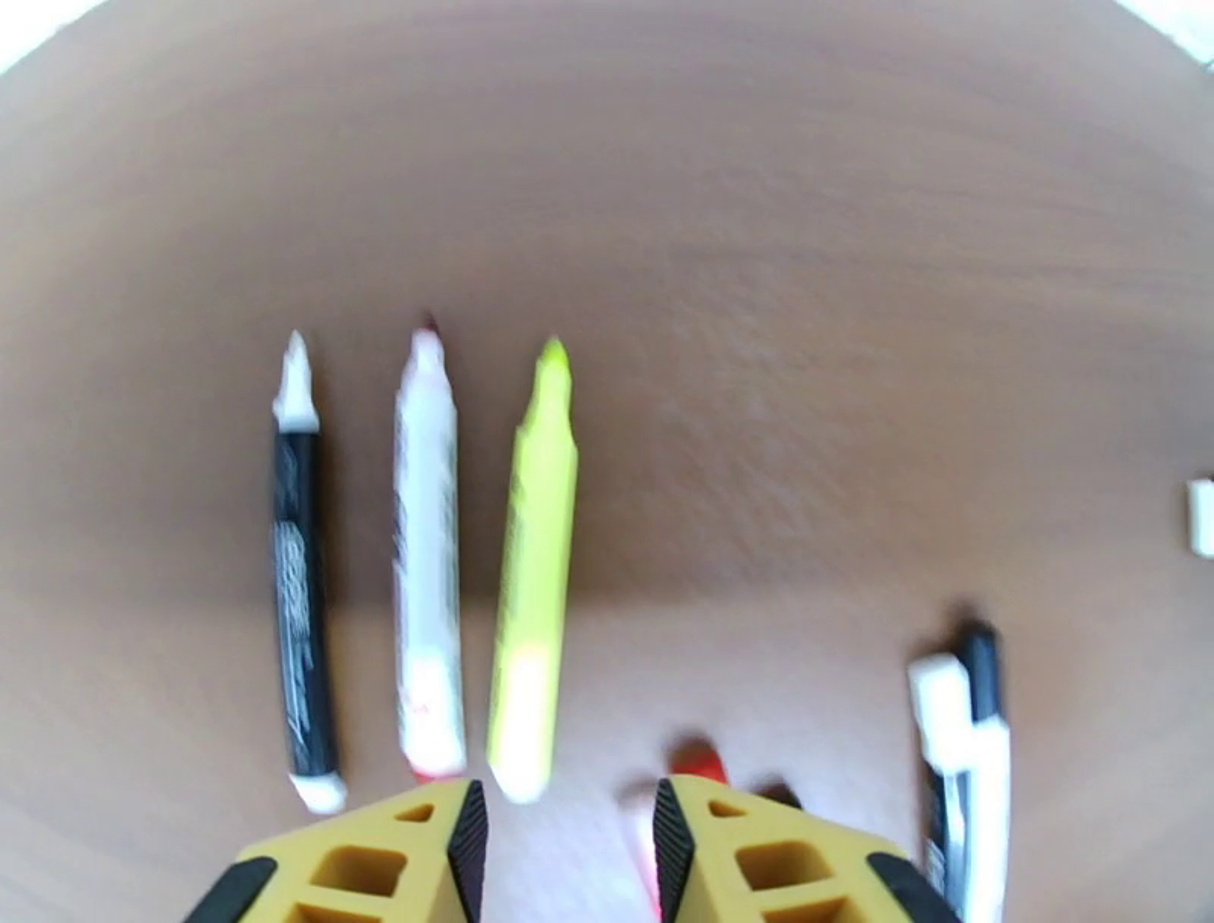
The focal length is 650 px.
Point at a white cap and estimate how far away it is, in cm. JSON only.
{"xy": [322, 793], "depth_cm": 15.9}
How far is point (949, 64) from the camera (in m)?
0.193
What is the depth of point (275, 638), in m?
0.177
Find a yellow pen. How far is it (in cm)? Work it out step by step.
Location: (528, 607)
Opposite edges: (502, 567), (567, 573)
Size in the image = √((567 − 502)² + (573 − 567)²) = 65 px
Physical size ≈ 1.7 cm
Depth = focal length × physical size / size in the image = 650 × 1.7 / 65 = 17.0 cm
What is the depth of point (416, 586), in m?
0.163
